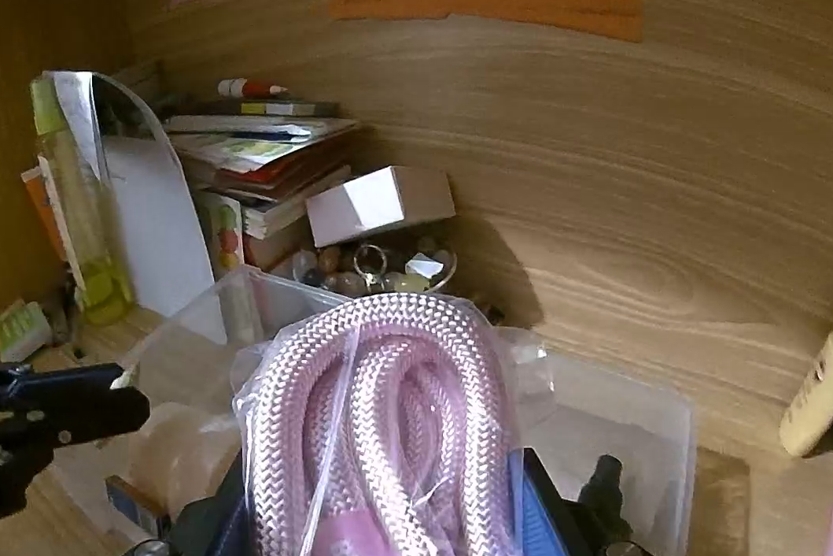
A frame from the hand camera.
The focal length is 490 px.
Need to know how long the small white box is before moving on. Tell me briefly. Looks like 9.6 cm.
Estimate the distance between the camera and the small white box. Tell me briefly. About 27.0 cm from the camera.
